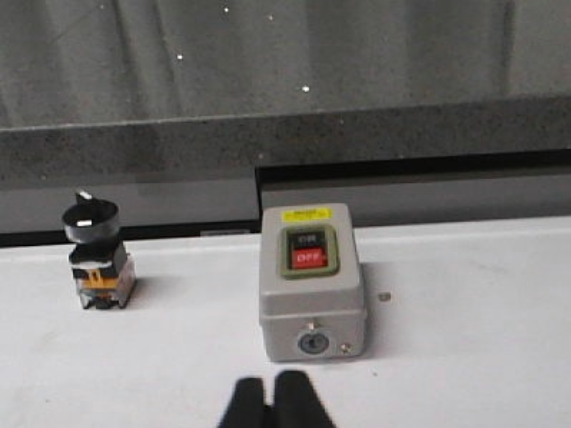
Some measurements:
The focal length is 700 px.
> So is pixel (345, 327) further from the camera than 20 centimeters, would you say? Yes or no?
Yes
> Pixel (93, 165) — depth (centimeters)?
50.5
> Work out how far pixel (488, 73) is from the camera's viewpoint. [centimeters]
52.7
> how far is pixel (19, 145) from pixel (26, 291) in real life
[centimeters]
10.3
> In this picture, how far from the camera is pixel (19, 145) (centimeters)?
49.8
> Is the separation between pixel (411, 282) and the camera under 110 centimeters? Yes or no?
Yes
